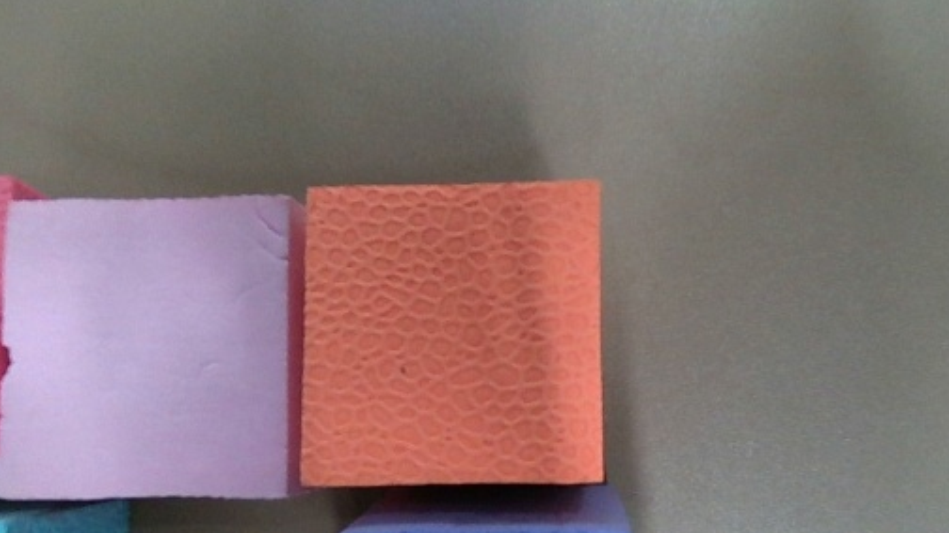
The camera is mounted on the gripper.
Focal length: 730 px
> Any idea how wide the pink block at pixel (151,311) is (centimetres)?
around 5.8 cm
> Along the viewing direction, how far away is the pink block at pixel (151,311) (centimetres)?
around 14.3 cm
